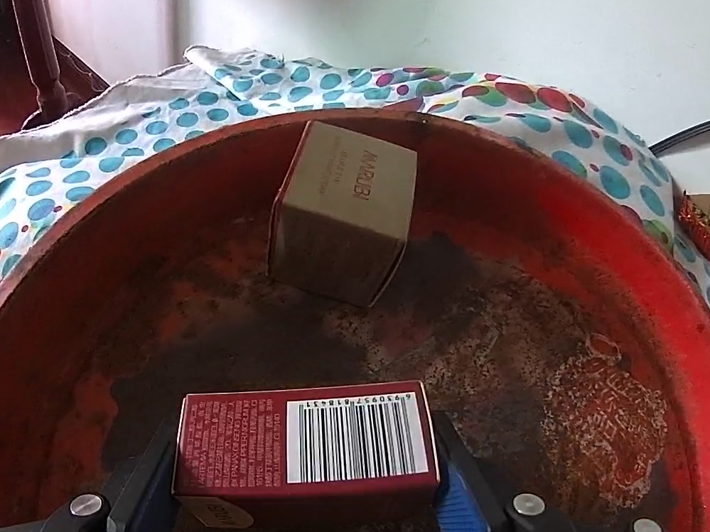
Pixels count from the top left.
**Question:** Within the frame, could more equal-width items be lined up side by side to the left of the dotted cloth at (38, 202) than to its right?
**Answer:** no

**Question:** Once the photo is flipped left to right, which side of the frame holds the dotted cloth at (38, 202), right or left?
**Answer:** right

